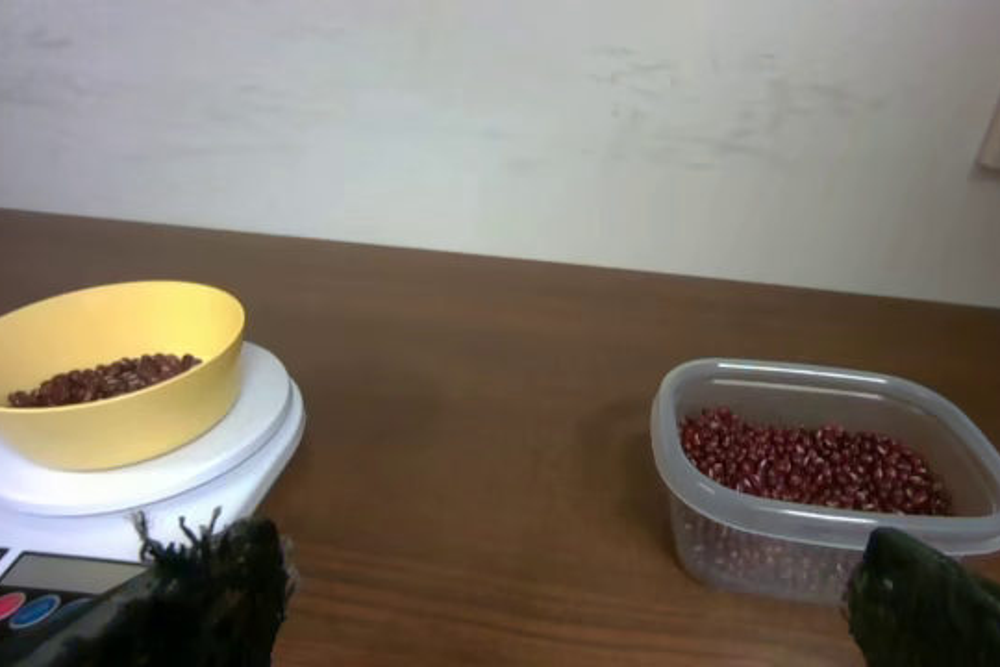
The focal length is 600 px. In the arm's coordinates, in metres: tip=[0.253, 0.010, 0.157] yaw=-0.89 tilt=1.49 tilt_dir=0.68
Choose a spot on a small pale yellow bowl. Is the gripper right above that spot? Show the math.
Small pale yellow bowl: pixel (89, 327)
Going straight down, the gripper lands: below the picture
Error right in the picture ≈ -0.265 m
Error up in the picture ≈ 0.221 m
Picture right, in the arm's axes = (cos(yaw), sin(yaw)) = (cos(-0.89), sin(-0.89)) = (0.629, -0.777)
Picture up, in the arm's axes = (-sin(yaw), cos(yaw)) = (0.777, 0.629)
Move = error right × picture right + error up × picture up = -0.265 × (0.629, -0.777) + 0.221 × (0.777, 0.629) = (0.005, 0.345) m
Goal = tip + move = (0.253, 0.010) + (0.005, 0.345) = (0.258, 0.355) m
Length of the move = √(0.005² + 0.345²) = 0.345 m
Lined up (within 0.02 m)? 0.345 ≥ 0.02, so no
